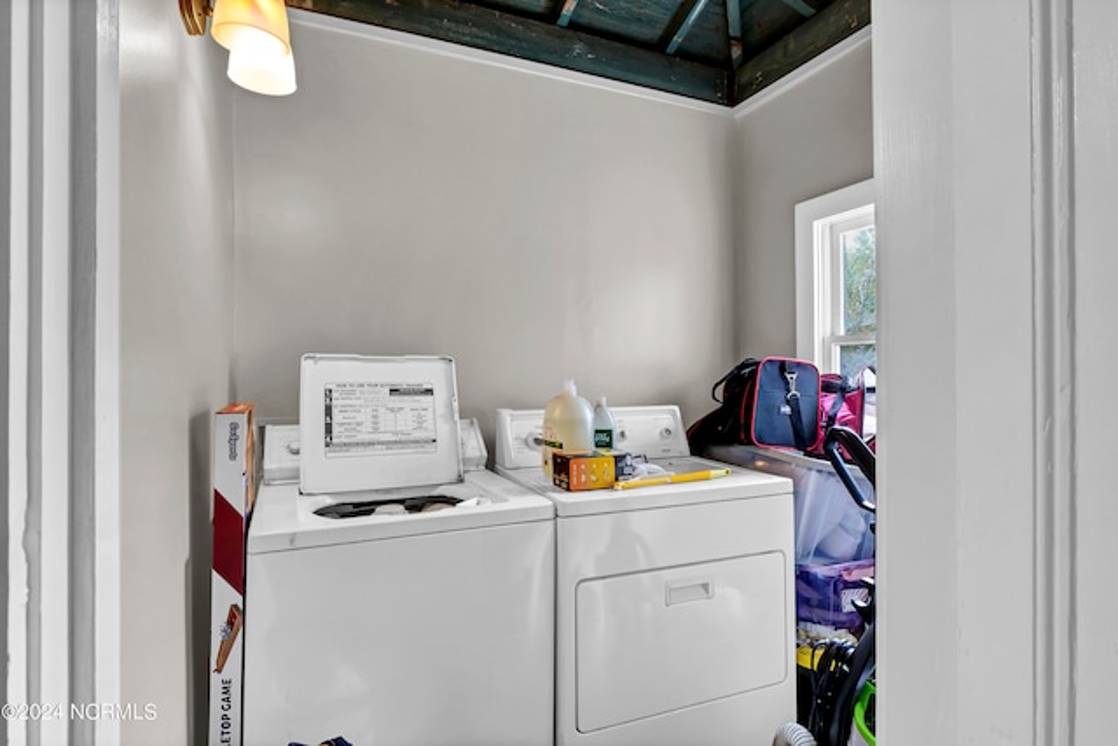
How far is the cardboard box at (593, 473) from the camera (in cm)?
156.5
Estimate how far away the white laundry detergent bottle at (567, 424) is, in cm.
176.1
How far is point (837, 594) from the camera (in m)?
1.719
